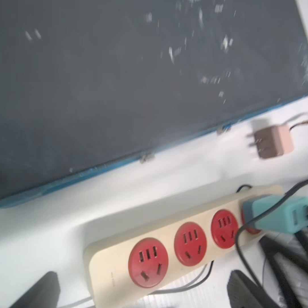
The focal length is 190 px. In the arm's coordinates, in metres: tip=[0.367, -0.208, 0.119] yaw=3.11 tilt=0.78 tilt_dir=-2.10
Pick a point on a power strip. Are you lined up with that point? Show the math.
Power strip: pixel (104, 267)
Spot straight below the gripper: (108, 254)
Error right in the picture ≈ -0.004 m
Error up in the picture ≈ -0.009 m
Picture right, in the arm's axes = (cos(yaw), sin(yaw)) = (cos(3.11), sin(3.11)) = (-1.000, 0.032)
Picture up, in the arm's axes = (-sin(yaw), cos(yaw)) = (-0.032, -1.000)
Move = error right × picture right + error up × picture up = -0.004 × (-1.000, 0.032) + (-0.009) × (-0.032, -1.000) = (0.004, 0.009) m
Target = tip + move = (0.367, -0.208) + (0.004, 0.009) = (0.371, -0.199) m
Distance to move = √(0.004² + 0.009²) = 0.010 m
Lined up (within 0.02 m)? 0.010 < 0.02, so yes
